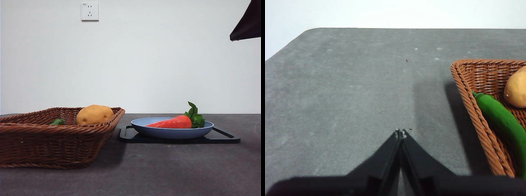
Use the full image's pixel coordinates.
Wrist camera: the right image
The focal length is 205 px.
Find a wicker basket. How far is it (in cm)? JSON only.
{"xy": [464, 83], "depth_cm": 29.6}
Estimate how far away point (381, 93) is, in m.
0.388
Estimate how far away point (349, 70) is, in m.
0.461
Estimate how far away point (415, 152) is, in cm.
9.8
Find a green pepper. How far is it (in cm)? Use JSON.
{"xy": [508, 132], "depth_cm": 25.4}
